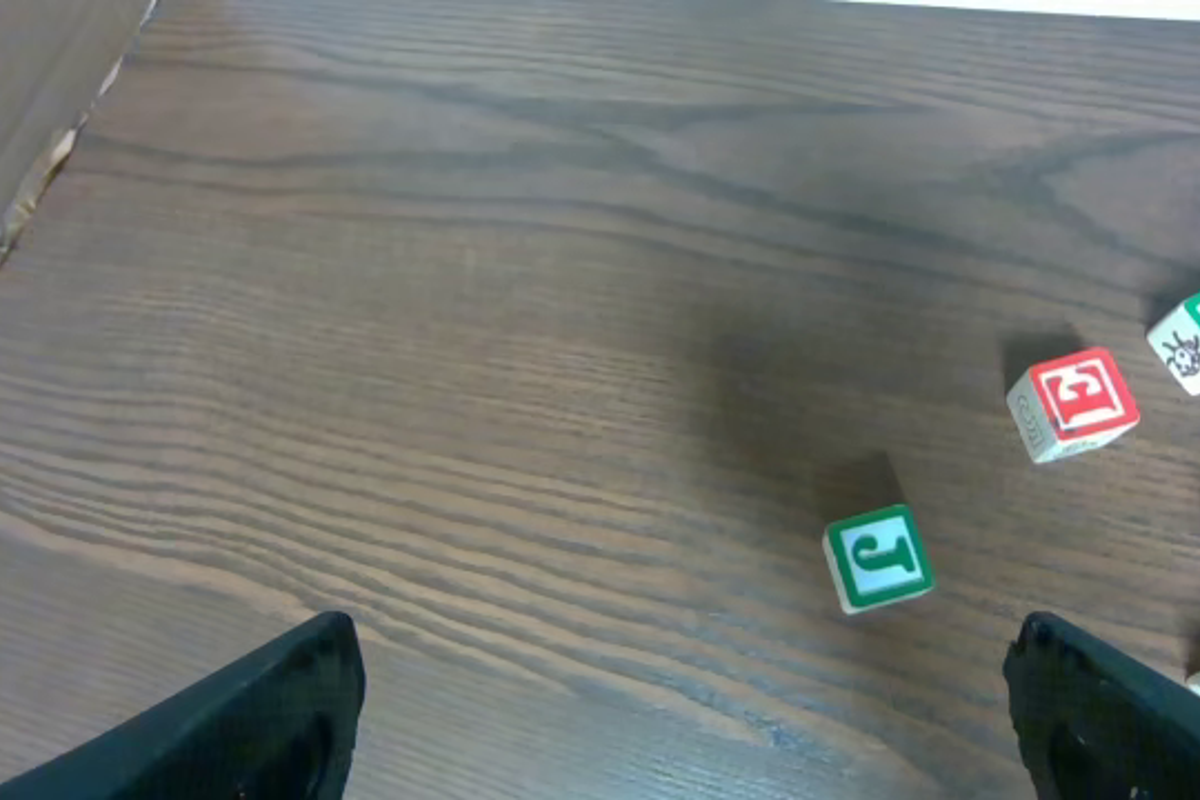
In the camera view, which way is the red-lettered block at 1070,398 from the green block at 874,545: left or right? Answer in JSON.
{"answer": "right"}
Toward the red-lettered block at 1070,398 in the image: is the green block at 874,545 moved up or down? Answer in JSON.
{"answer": "up"}
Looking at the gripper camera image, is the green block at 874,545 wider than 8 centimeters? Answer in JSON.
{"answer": false}
